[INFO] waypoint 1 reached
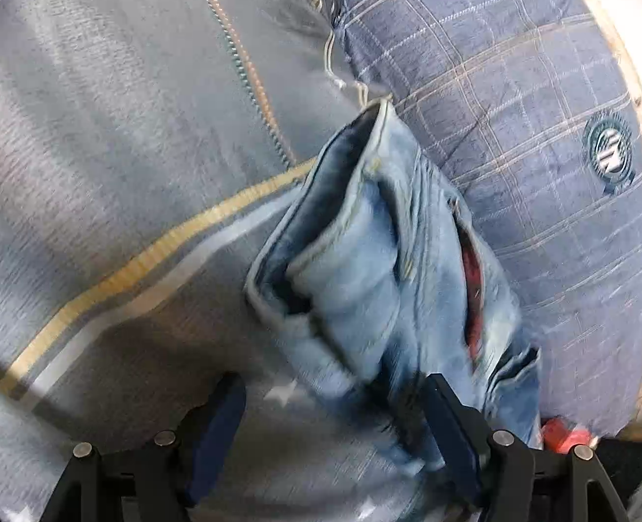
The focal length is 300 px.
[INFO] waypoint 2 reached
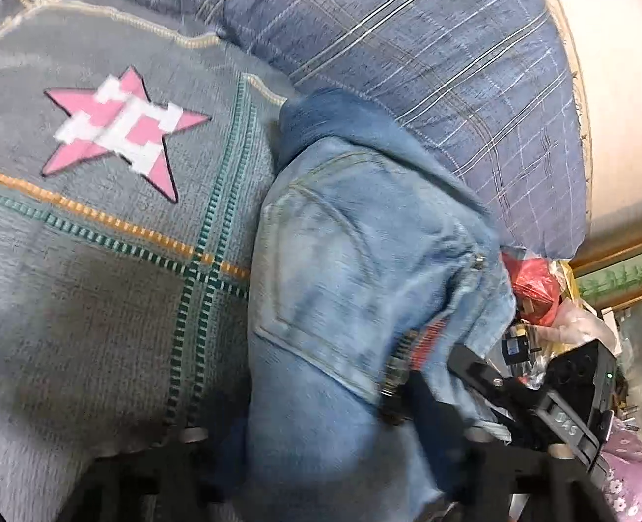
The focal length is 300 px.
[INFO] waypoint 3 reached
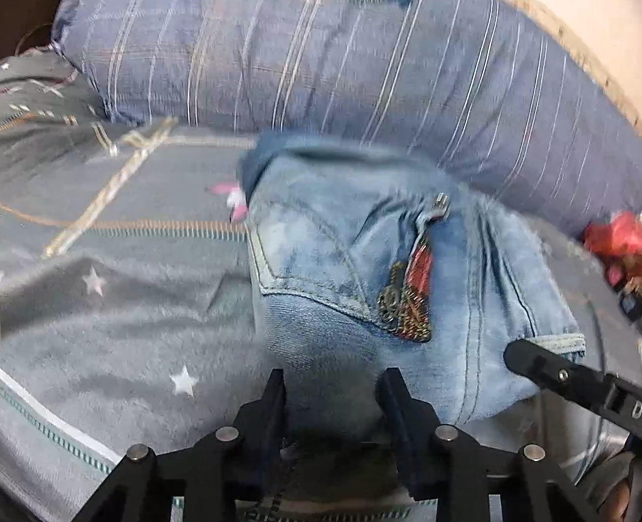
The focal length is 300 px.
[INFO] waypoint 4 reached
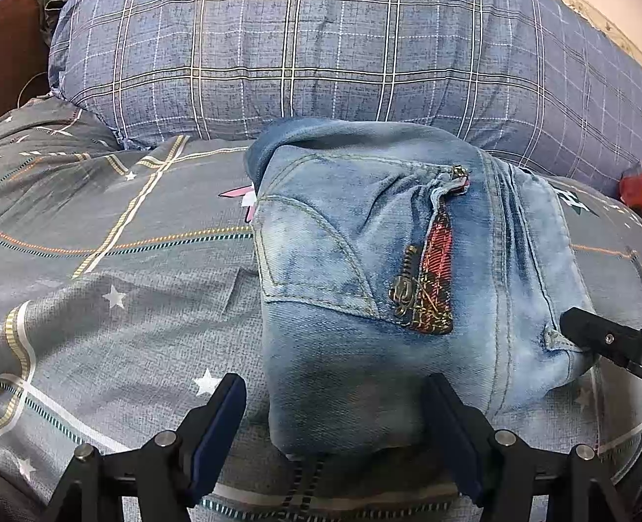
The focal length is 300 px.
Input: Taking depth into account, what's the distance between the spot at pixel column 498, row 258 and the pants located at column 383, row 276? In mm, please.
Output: 75
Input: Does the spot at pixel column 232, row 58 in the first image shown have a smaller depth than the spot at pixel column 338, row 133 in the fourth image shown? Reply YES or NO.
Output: YES
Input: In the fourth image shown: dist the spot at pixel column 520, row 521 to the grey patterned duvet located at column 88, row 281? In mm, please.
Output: 227
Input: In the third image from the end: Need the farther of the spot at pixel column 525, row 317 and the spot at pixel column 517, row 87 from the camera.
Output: spot at pixel column 525, row 317
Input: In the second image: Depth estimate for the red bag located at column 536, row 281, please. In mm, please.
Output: 629
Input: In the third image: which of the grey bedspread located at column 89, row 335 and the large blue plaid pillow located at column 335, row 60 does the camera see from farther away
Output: large blue plaid pillow
